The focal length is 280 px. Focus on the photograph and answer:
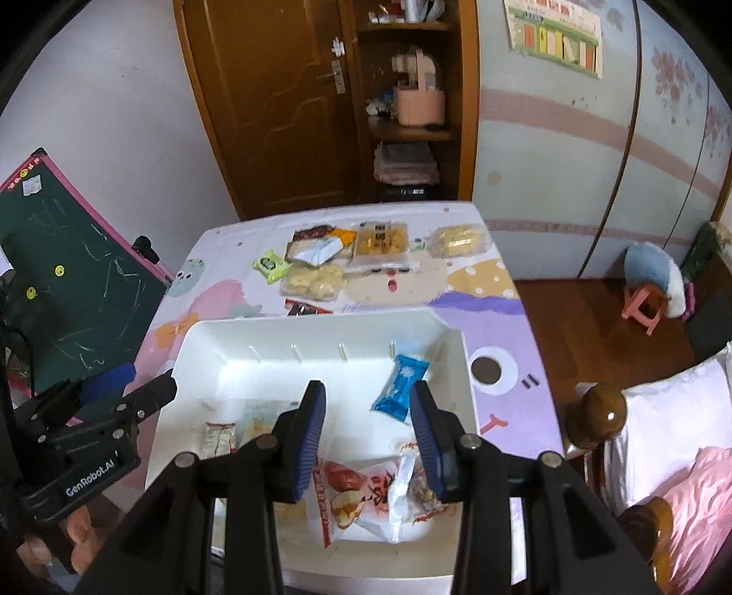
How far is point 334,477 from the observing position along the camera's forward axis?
20.6 cm

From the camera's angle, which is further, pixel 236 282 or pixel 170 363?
pixel 236 282

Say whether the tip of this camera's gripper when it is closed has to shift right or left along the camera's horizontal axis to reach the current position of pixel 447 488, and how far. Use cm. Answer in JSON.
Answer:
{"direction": "right", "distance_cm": 2.2}

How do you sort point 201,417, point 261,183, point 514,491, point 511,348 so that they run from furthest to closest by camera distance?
1. point 261,183
2. point 511,348
3. point 201,417
4. point 514,491

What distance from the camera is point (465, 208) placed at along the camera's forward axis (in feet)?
1.782

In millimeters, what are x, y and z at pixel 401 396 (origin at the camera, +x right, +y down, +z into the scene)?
(38, 86, 289)

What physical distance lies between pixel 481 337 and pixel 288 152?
4.989ft

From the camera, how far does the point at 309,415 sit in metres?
0.096

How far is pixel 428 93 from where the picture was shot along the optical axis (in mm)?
744

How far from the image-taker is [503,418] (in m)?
0.278

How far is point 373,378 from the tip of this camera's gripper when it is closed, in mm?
205

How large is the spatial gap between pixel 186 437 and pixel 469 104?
3.385 ft

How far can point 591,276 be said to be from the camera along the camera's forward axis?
3.959 ft

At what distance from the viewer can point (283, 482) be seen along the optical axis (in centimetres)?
6.7

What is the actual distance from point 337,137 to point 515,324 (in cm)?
141.9

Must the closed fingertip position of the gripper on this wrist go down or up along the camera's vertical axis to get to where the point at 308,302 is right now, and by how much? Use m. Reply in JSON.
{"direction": "up", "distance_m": 0.057}

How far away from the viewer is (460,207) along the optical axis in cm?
54.7

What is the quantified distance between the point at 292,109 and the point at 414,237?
125.5 centimetres

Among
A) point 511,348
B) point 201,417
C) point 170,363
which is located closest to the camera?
point 201,417

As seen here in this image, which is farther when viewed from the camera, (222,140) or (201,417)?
(222,140)

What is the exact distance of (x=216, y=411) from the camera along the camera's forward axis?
0.319 metres

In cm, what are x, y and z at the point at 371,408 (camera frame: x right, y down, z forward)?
(0.6, 10.6, 30.7)

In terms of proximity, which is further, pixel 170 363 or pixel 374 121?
pixel 374 121

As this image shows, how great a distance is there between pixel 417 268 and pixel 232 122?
4.931ft

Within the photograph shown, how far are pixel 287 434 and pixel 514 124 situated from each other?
3.430 ft

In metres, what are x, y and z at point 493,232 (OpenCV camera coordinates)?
(0.536, -0.350, 1.057)

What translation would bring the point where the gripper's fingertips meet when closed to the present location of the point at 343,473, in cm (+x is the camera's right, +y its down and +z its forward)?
(-2.0, 9.4, 7.7)
